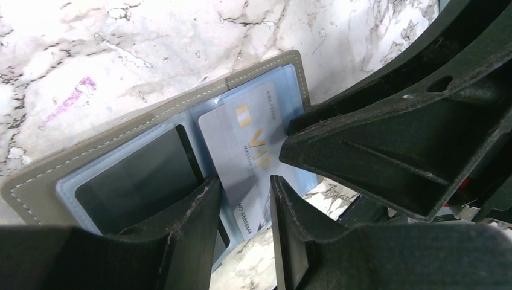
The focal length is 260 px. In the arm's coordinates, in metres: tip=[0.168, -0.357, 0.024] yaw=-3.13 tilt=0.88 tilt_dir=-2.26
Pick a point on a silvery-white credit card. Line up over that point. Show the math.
Silvery-white credit card: pixel (240, 127)
Spot straight below the gripper: (242, 179)
Error right in the image ≈ -0.001 m
Error up in the image ≈ 0.031 m
Image right, in the arm's axes = (cos(yaw), sin(yaw)) = (cos(-3.13), sin(-3.13)) = (-1.000, -0.012)
Image up, in the arm's axes = (-sin(yaw), cos(yaw)) = (0.012, -1.000)
Move = error right · image right + error up · image up = -0.001 · (-1.000, -0.012) + 0.031 · (0.012, -1.000) = (0.001, -0.031) m
Goal = tip + move = (0.168, -0.357) + (0.001, -0.031) = (0.169, -0.388) m
Distance to move = √(0.001² + (-0.031)²) = 0.031 m
Lined up before moving (within 0.02 m)? 0.031 ≥ 0.02, so no
